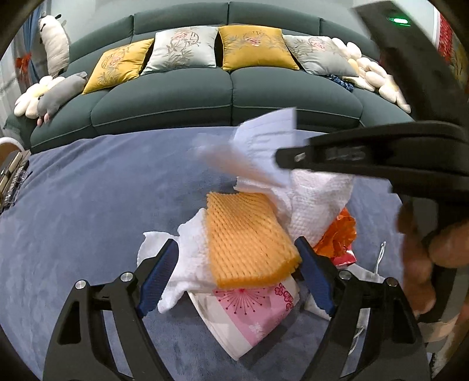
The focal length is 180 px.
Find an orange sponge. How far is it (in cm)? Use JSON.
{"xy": [251, 253], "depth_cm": 11.1}
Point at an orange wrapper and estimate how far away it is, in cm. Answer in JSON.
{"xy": [341, 233], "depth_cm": 14.8}
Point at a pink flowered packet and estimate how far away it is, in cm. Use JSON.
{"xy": [240, 316], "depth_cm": 11.2}
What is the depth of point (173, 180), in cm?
24.6
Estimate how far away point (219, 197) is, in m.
0.18
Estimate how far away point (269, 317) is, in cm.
11.6
